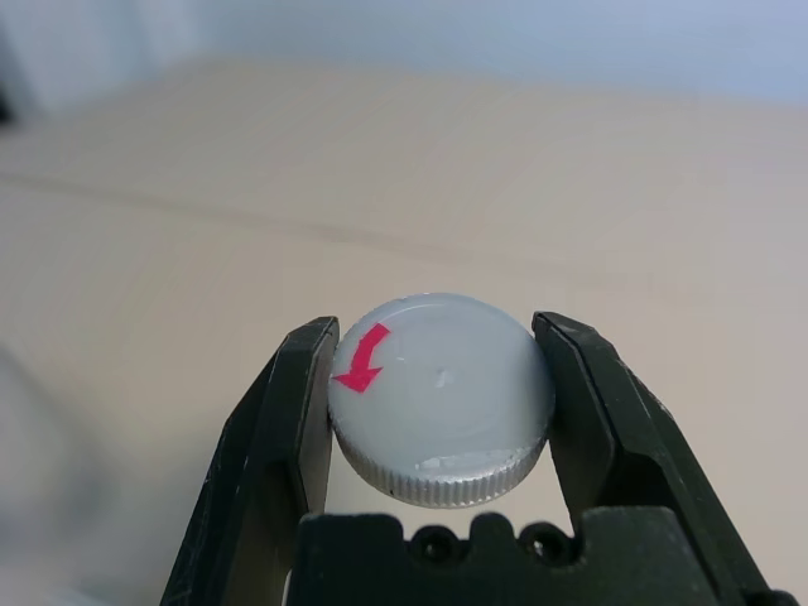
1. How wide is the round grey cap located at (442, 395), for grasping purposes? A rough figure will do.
5 cm
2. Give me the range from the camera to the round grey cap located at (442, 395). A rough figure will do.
10 cm
